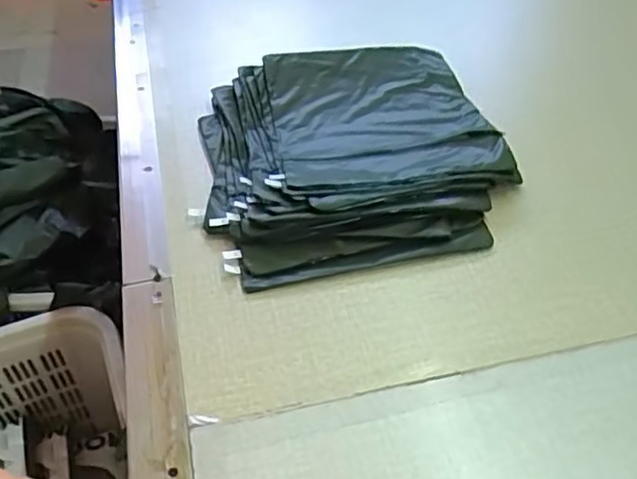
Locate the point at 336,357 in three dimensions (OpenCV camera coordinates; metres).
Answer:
(0.016, 0.107, 0.570)

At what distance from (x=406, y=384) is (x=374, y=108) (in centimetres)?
40.7

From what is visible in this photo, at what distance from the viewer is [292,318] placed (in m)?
0.599

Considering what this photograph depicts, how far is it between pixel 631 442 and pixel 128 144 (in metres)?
0.638

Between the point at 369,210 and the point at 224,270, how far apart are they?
0.168 metres

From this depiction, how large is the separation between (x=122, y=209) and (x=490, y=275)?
40.7 cm

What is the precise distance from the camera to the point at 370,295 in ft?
2.029

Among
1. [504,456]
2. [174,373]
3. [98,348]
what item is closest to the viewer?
[504,456]

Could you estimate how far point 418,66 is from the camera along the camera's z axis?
0.890 metres

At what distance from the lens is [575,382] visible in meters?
0.553

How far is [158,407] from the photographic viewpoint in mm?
530

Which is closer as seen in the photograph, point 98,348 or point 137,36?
point 137,36

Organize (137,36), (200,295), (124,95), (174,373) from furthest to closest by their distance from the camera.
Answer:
(137,36), (124,95), (200,295), (174,373)

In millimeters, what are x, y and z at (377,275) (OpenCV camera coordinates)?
(60, 36, 637)

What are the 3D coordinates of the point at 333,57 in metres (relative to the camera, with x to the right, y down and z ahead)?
(0.021, -0.257, 0.880)

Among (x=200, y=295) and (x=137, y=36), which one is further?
(x=137, y=36)

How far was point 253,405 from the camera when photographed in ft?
1.740

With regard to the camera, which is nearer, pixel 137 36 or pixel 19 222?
pixel 137 36

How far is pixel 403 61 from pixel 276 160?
0.942ft

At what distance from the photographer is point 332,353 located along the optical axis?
0.572 metres

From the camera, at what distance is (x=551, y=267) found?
65.8cm

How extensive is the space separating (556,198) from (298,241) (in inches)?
12.72

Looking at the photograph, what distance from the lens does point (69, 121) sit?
1.336 m
